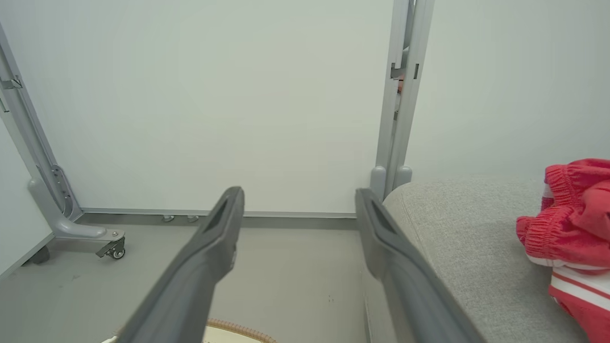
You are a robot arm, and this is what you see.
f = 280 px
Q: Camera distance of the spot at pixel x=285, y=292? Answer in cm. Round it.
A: Approximately 68 cm.
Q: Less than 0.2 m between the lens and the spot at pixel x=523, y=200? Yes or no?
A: No.
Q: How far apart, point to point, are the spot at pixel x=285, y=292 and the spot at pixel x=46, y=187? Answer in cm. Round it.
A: Approximately 73 cm.
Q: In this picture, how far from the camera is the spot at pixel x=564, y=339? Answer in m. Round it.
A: Approximately 0.23 m.
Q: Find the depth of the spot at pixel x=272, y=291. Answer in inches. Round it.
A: Approximately 27 in.
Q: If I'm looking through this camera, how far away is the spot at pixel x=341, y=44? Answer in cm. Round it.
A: Approximately 64 cm.
